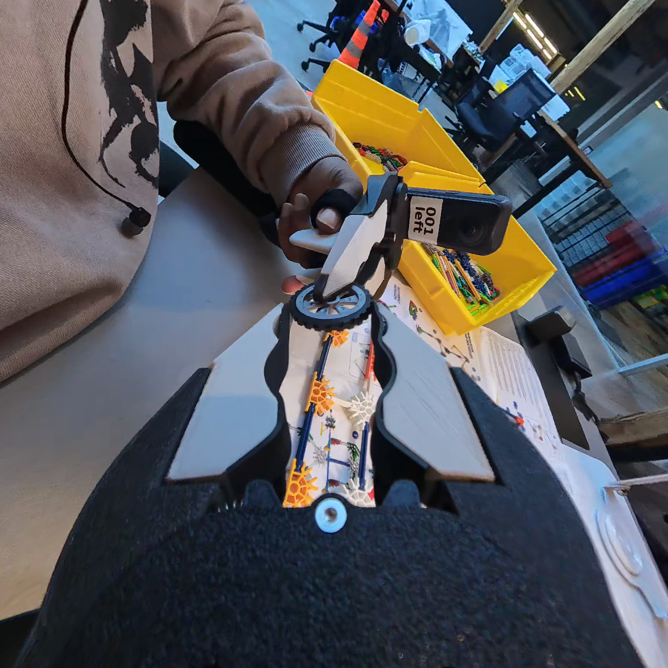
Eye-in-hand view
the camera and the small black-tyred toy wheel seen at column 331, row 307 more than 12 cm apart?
yes
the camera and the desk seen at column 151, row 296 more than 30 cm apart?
no
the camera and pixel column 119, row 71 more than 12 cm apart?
yes
